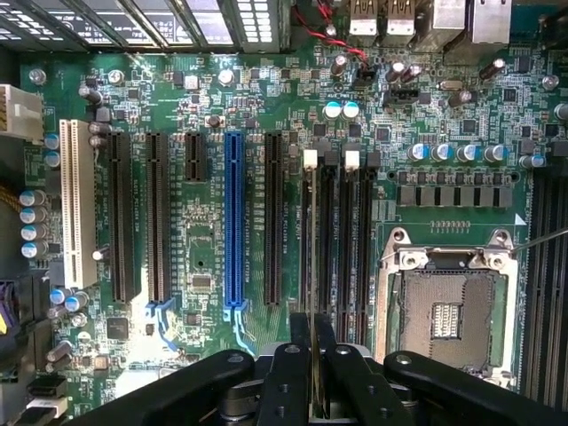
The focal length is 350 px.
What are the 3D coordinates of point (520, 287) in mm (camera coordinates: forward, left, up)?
(191, -131, -39)

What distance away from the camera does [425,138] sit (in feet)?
0.607

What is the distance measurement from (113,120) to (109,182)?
0.112ft

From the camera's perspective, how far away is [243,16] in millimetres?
144

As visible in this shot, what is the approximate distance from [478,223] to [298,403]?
0.508 feet

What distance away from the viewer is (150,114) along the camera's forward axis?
186 millimetres

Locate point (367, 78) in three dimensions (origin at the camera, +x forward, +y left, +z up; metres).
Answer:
(0.169, -0.041, 0.067)

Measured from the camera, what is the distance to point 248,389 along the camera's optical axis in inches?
3.75

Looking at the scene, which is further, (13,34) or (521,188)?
(521,188)

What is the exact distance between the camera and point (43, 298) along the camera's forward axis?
0.185 metres

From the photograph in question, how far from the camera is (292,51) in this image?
0.601 ft

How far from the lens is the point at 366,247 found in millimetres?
188

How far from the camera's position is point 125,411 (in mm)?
74

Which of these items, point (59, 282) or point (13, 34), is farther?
point (59, 282)

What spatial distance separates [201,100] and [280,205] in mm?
70

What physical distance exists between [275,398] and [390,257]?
0.411 feet

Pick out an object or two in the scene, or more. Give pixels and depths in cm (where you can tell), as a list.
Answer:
- thin green ram stick (312, 265)
- open silver processor socket (449, 311): 19.0 cm
